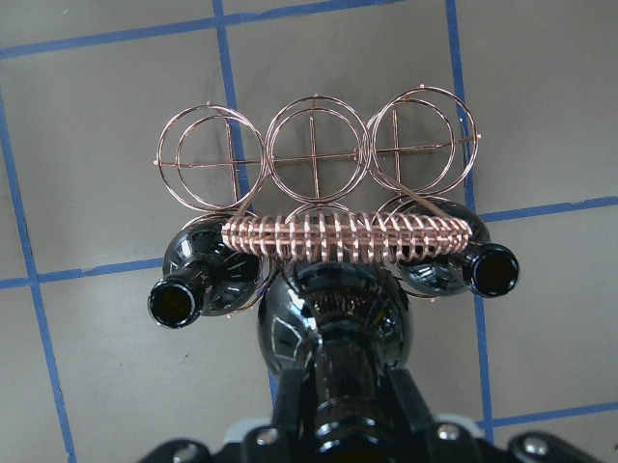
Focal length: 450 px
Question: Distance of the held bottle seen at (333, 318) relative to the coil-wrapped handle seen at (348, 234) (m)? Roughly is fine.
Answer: The segment joining the coil-wrapped handle seen at (348, 234) and the held bottle seen at (333, 318) has a length of 0.04m.

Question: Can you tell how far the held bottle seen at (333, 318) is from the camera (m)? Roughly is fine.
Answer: The held bottle seen at (333, 318) is at a depth of 0.18m.

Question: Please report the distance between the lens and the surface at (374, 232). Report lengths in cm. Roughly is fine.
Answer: The surface at (374, 232) appears at a camera distance of 16cm.

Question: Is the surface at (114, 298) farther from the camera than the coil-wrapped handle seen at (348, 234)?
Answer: yes

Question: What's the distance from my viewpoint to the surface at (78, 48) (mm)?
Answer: The estimated depth of the surface at (78, 48) from the camera is 458mm.

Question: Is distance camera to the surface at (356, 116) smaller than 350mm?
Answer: no

